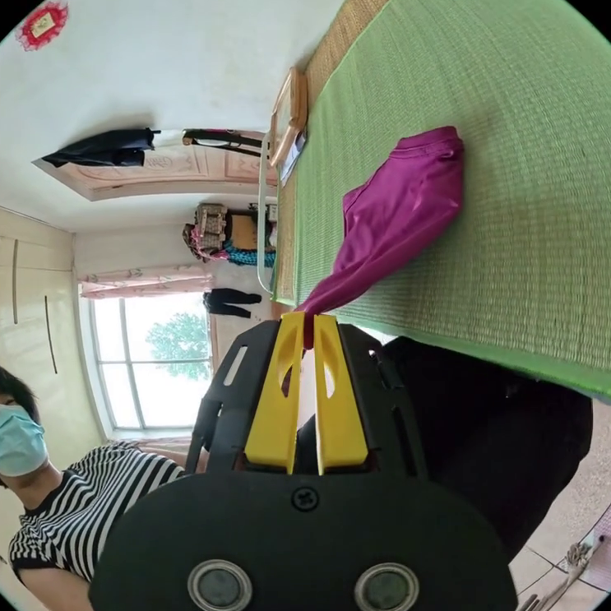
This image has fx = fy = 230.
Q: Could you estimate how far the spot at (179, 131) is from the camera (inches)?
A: 43.3 in.
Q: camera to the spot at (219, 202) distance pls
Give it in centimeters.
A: 238.5 cm.
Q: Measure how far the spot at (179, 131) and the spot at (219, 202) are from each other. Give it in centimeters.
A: 129.8 cm.
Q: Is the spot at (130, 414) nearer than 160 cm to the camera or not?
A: Nope.
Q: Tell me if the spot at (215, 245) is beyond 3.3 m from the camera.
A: Nope.
